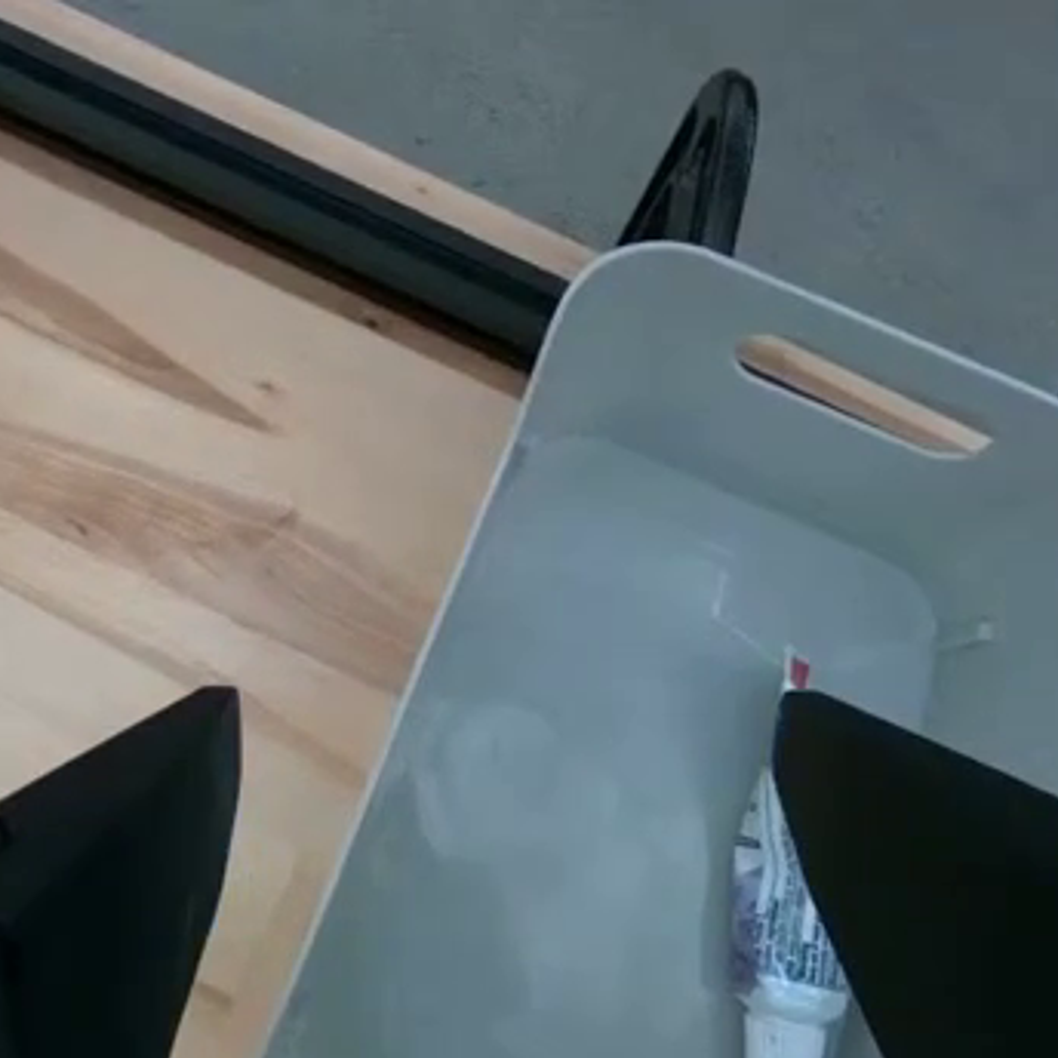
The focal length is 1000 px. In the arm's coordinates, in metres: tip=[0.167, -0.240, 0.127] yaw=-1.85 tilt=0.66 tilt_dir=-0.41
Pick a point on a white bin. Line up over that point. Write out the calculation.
White bin: pixel (878, 585)
Spot straight below the gripper: (400, 800)
Error right in the image ~ 0.127 m
Error up in the image ~ 0.056 m
Image right, in the arm's axes = (cos(yaw), sin(yaw)) = (cos(-1.85), sin(-1.85)) = (-0.276, -0.961)
Image up, in the arm's axes = (-sin(yaw), cos(yaw)) = (0.961, -0.276)
Move = error right * image right + error up * image up = 0.127 * (-0.276, -0.961) + 0.056 * (0.961, -0.276) = (0.019, -0.138) m
Target = tip + move = (0.167, -0.240) + (0.019, -0.138) = (0.186, -0.378) m
Distance to move = sqrt(0.019**2 + (-0.138)**2) = 0.139 m
Lined up already (within 0.02 m)? 0.139 >= 0.02, so no
